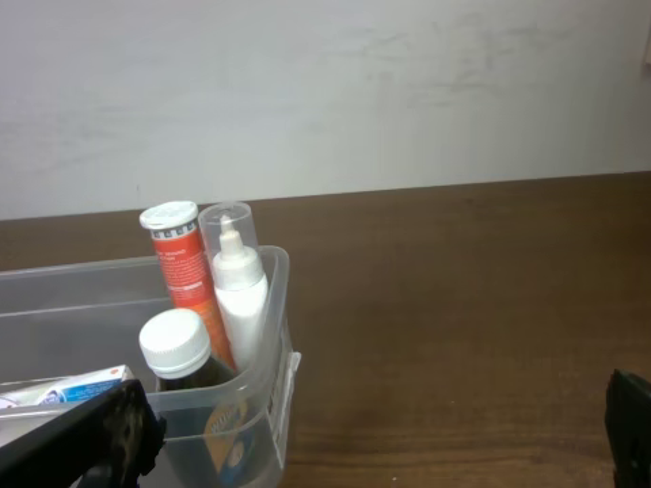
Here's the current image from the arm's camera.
* **line length the spot at pixel (244, 362) to the spot at pixel (639, 397) (cm):** 22.9
* **the spot at pixel (231, 197) camera depth (cm):** 65.4
* **the spot at pixel (244, 362) camera distance (cm):** 27.3
* **more remote of the spot at pixel (176, 419) and the spot at pixel (601, 247):** spot at pixel (601, 247)
* **camera-nearest of the spot at pixel (639, 397) and the spot at pixel (383, 213):** spot at pixel (639, 397)
* **the spot at pixel (467, 53) camera distance (cm):** 52.3
